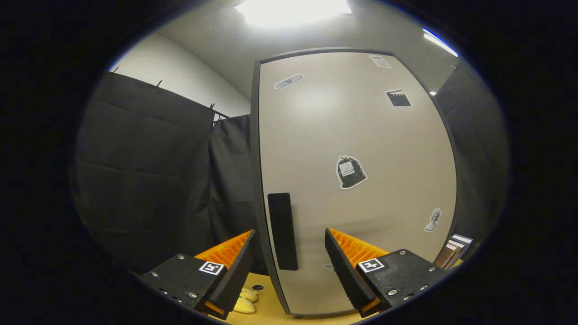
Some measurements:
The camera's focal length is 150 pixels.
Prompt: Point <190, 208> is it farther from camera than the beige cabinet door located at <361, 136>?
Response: yes

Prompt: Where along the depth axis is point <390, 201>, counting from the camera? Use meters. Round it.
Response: 0.17 meters from the camera.

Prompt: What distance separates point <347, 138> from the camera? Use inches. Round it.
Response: Estimated at 8 inches.

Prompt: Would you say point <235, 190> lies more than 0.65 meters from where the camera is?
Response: yes

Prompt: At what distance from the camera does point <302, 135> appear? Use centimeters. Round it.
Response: I'd estimate 22 centimeters.

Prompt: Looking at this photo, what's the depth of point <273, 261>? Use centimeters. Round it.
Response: Roughly 20 centimeters from the viewpoint.

